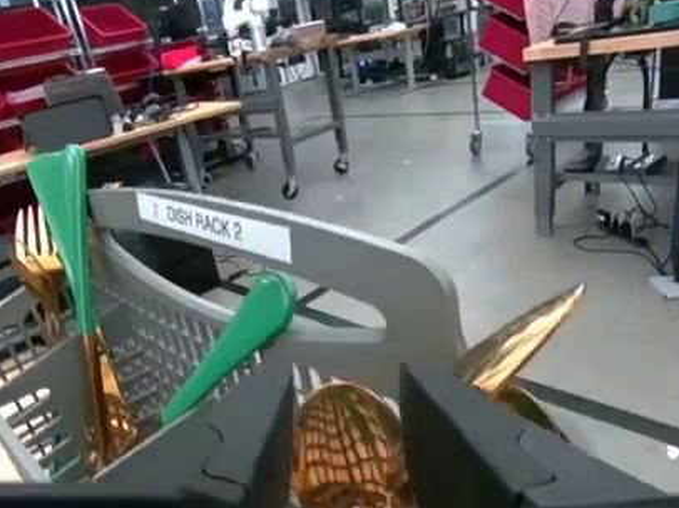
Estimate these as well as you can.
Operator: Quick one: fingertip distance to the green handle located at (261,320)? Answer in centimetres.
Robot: 9.3
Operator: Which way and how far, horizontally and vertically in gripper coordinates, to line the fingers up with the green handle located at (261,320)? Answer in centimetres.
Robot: left by 2.3 / down by 2.9
